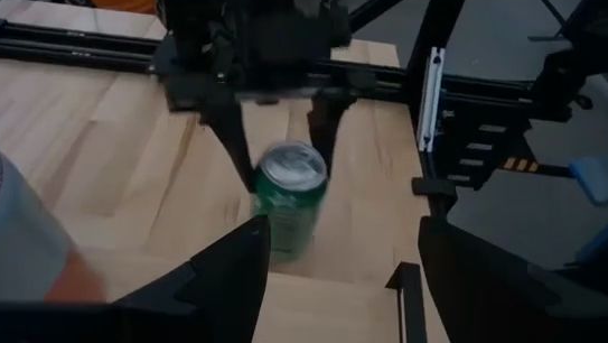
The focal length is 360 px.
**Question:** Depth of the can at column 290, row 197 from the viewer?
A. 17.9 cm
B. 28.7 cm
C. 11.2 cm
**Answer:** B

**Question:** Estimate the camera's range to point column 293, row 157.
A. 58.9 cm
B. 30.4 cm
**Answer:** B

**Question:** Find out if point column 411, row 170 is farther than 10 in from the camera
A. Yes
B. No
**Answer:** A

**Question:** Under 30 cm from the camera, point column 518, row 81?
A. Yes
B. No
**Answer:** B

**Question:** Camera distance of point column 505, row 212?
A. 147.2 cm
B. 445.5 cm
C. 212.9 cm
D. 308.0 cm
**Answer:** A

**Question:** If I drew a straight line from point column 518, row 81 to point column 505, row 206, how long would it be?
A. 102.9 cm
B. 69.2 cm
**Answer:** A

